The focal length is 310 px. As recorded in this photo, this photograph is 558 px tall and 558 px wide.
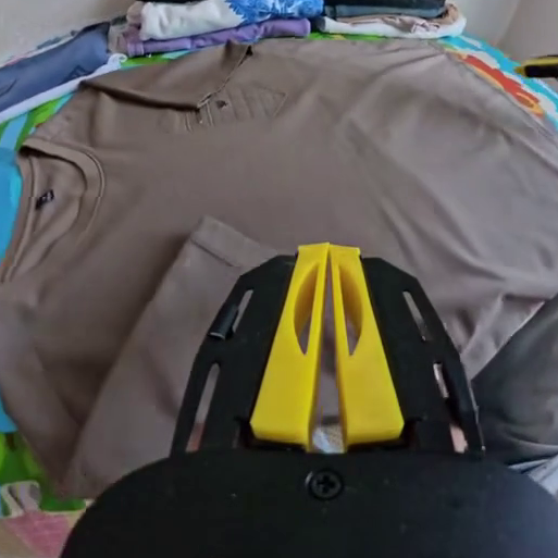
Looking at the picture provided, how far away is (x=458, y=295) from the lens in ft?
0.92

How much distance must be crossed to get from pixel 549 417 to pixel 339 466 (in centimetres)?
60.7

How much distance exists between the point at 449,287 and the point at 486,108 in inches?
18.29

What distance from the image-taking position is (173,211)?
329 mm

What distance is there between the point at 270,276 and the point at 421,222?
0.28m

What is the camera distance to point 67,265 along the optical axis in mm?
297

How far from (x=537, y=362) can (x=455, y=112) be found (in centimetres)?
50.4

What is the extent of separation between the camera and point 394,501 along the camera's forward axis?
0.04 m

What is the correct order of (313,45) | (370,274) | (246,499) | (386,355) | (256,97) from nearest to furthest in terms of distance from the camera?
(246,499) < (386,355) < (370,274) < (256,97) < (313,45)

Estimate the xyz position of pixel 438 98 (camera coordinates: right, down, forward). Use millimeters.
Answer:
(298, -345, 462)

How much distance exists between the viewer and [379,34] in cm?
67.7

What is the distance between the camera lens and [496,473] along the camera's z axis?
0.04m

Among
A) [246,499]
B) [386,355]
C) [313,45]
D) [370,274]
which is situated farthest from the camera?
[313,45]

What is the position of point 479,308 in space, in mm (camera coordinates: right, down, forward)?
(210, 36, 278)

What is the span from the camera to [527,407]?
16.58 inches

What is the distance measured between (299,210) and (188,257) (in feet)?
0.42

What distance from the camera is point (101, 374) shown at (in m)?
0.24

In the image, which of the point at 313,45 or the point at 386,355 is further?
the point at 313,45

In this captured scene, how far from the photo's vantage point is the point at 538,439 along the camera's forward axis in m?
0.38

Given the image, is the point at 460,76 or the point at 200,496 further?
the point at 460,76

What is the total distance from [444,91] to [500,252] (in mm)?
392

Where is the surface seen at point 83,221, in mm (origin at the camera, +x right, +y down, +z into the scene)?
(-235, -60, 323)

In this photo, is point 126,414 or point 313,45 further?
point 313,45
